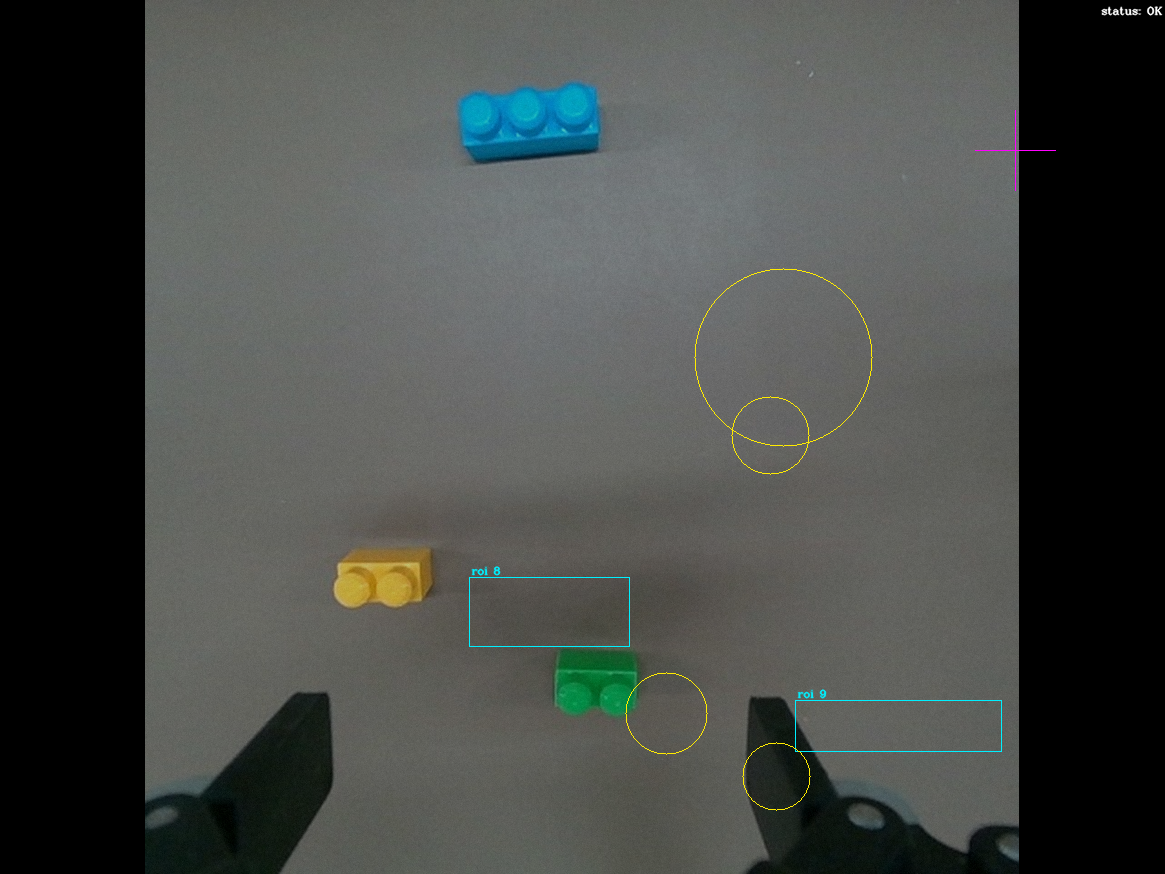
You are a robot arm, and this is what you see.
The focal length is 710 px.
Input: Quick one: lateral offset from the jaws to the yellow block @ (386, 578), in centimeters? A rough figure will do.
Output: left 14 cm
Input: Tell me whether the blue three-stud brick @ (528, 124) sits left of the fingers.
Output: yes
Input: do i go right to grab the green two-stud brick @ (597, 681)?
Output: yes
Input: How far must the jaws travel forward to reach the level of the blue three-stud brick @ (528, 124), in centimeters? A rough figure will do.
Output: 33 cm
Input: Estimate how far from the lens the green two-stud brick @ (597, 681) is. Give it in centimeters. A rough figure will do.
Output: 53 cm
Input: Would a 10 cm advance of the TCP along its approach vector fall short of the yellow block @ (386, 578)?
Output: yes
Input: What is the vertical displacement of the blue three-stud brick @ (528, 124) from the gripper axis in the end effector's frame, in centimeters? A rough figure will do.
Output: up 25 cm
